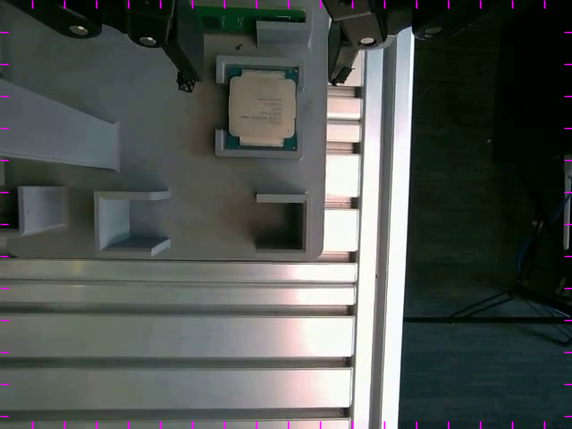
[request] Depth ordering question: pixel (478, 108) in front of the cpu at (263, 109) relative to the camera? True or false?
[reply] False.
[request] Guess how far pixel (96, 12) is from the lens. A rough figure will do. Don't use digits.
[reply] Four inches.
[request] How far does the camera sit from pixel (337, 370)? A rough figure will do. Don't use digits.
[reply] Ten inches.
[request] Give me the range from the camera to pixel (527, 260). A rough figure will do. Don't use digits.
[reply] Forty-two inches.
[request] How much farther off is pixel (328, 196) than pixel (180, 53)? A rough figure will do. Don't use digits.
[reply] Five inches.
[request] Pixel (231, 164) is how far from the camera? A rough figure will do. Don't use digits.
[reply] Ten inches.
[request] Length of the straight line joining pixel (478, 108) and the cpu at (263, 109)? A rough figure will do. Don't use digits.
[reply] Forty-four inches.
